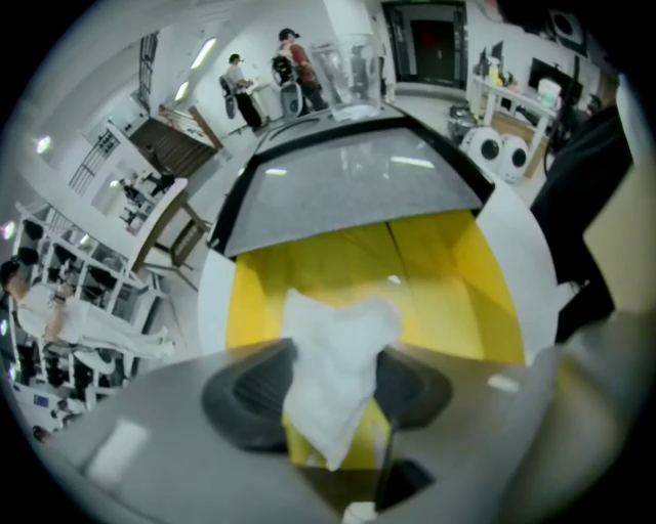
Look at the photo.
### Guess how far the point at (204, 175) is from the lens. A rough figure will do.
Somewhere near 2.0 m.

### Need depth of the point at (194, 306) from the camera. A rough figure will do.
1.1 m.

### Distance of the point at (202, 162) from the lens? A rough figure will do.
Its depth is about 2.9 m.

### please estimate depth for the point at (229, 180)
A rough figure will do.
It's about 1.9 m away.

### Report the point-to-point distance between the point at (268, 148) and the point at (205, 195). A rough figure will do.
It comes to 2.4 m.

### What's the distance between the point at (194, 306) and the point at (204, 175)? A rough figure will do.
Roughly 2.2 m in a straight line.

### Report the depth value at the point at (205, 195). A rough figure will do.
Its depth is about 1.7 m.

